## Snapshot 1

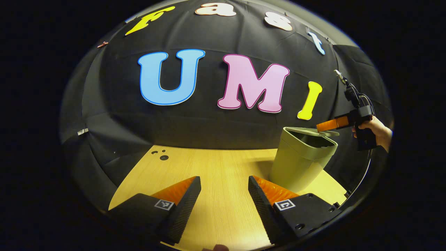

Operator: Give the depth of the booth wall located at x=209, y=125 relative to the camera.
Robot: 55.9 cm.
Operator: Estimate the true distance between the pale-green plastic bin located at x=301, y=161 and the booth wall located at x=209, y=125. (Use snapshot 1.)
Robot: 44.5 cm.
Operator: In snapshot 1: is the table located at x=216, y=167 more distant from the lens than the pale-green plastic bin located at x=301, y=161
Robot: Yes.
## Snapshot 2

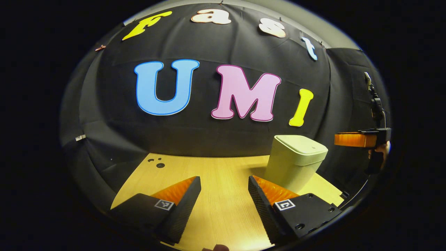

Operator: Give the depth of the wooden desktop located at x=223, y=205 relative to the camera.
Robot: 34.5 cm.
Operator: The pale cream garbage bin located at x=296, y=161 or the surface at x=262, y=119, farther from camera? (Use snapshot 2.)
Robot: The surface at x=262, y=119.
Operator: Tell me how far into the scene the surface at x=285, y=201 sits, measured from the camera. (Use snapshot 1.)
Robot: 6.6 cm.
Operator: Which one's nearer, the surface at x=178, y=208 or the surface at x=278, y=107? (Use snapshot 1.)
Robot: The surface at x=178, y=208.
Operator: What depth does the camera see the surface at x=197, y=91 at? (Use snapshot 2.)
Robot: 47.3 cm.
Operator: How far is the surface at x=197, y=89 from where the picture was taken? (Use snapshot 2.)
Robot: 47.1 cm.
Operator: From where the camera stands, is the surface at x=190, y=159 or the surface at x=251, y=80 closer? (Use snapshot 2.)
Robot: The surface at x=251, y=80.
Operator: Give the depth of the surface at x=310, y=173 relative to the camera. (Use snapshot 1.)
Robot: 27.9 cm.
